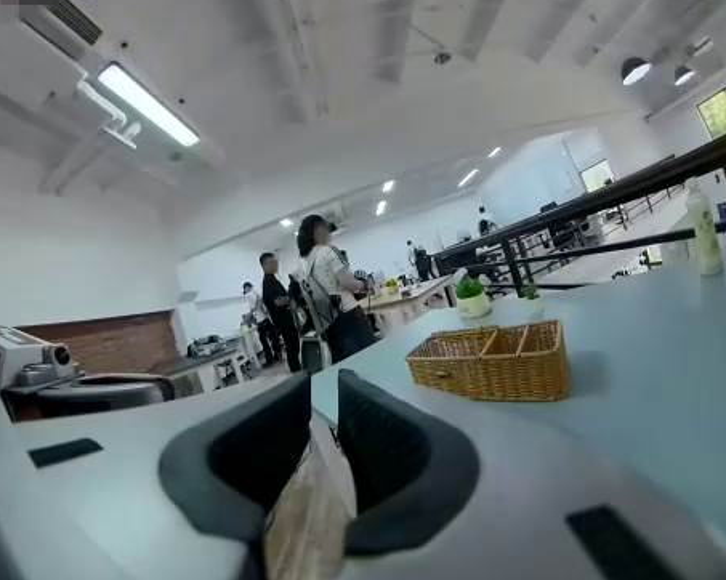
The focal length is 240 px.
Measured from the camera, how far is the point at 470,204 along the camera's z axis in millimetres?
5277

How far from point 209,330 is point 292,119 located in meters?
3.459

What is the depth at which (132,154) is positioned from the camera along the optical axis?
1.761 m

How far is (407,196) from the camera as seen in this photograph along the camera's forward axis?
5106mm

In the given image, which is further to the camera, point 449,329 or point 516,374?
point 449,329

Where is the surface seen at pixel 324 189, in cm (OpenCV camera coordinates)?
(-46.5, -124.6, 281.4)

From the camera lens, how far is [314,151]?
9.132 ft

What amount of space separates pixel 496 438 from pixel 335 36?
3.221 meters

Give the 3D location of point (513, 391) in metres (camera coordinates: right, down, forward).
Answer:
(0.257, 0.177, 0.381)

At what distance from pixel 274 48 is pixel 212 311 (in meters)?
3.806

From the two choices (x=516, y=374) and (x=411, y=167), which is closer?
(x=516, y=374)

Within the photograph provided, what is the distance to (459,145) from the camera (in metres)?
2.839

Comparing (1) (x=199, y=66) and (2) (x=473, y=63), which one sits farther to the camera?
(2) (x=473, y=63)

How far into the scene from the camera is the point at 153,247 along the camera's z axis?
2548 millimetres

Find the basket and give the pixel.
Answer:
(492,361)

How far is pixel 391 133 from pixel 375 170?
1.959 feet

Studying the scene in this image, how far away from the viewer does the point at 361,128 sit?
278.4cm

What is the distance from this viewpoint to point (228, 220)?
9.216 feet
